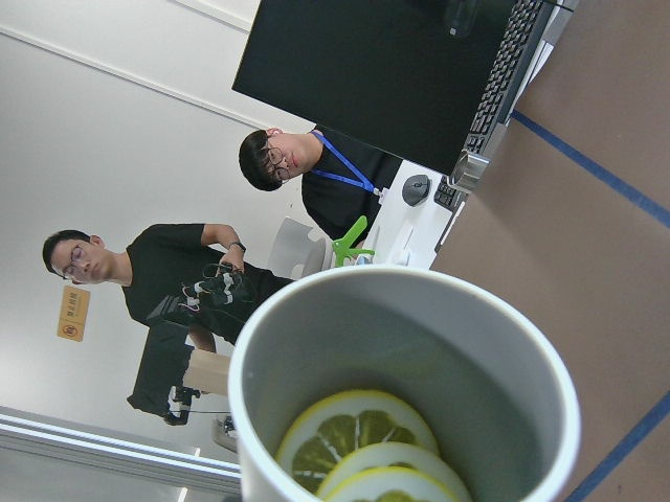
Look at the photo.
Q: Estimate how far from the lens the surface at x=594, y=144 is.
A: 45.8 cm.
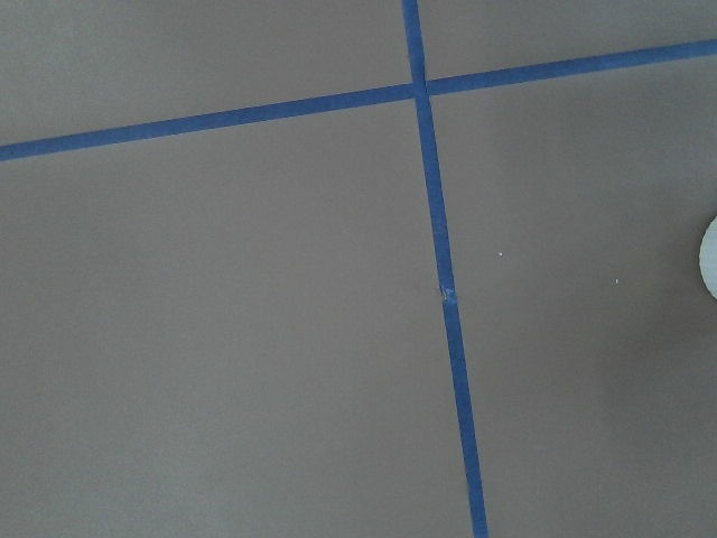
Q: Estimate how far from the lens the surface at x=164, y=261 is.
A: 34.8 cm.
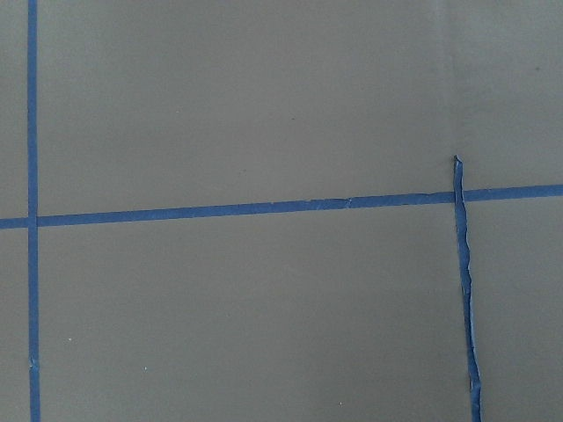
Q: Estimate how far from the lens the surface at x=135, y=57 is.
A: 40.1 cm.
